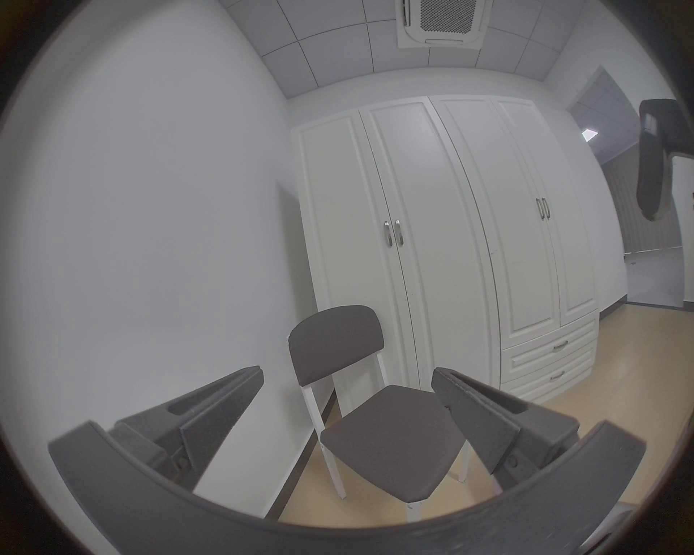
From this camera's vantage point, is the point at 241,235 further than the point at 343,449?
Yes

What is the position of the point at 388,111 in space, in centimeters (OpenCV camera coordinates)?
(22.1, -87.0, 76.0)

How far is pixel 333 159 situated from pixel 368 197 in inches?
10.91

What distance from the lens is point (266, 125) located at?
106.7 cm

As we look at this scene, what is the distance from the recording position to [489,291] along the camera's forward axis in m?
0.685

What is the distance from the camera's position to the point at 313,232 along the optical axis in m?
0.841

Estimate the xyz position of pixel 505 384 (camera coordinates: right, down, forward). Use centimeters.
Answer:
(77.3, 51.7, 65.5)

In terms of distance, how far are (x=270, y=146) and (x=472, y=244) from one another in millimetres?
1393

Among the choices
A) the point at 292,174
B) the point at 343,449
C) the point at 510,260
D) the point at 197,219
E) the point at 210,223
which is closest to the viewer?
the point at 343,449

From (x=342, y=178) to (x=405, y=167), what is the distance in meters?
0.292

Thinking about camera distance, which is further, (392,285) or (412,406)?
(392,285)

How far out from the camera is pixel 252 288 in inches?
29.49

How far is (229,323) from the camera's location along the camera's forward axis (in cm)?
58.3

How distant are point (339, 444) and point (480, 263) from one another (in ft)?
2.765

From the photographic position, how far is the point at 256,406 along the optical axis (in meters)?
0.579

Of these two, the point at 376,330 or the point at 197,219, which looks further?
the point at 376,330

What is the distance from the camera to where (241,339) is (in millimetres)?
621

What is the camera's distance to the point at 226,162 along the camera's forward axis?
0.668 meters

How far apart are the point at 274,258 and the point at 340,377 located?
2.253 ft

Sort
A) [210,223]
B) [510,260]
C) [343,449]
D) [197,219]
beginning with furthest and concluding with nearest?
1. [510,260]
2. [210,223]
3. [197,219]
4. [343,449]

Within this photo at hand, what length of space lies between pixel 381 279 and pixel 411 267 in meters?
0.133

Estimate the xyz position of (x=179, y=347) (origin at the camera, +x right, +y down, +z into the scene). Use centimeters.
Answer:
(-44.4, 18.2, 37.7)

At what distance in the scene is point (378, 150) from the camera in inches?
30.55
